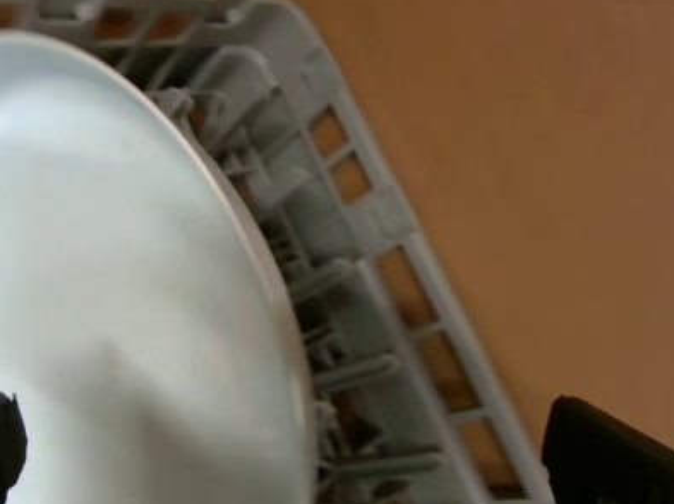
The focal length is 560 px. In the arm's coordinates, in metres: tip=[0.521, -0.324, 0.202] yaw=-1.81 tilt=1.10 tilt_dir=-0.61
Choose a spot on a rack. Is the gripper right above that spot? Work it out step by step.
Rack: pixel (215, 47)
Where the gripper would land: (74, 477)
Gap right in the picture ≈ 0.045 m
Gap up in the picture ≈ 0.246 m
Picture right, in the arm's axes = (cos(yaw), sin(yaw)) = (cos(-1.81), sin(-1.81)) = (-0.237, -0.972)
Picture up, in the arm's axes = (-sin(yaw), cos(yaw)) = (0.972, -0.237)
Move = gap right · picture right + gap up · picture up = 0.045 · (-0.237, -0.972) + 0.246 · (0.972, -0.237) = (0.228, -0.102) m
Goal = tip + move = (0.521, -0.324) + (0.228, -0.102) = (0.749, -0.426) m
Distance to move = √(0.228² + (-0.102)²) = 0.250 m
Lined up (within 0.02 m)? 0.250 ≥ 0.02, so no
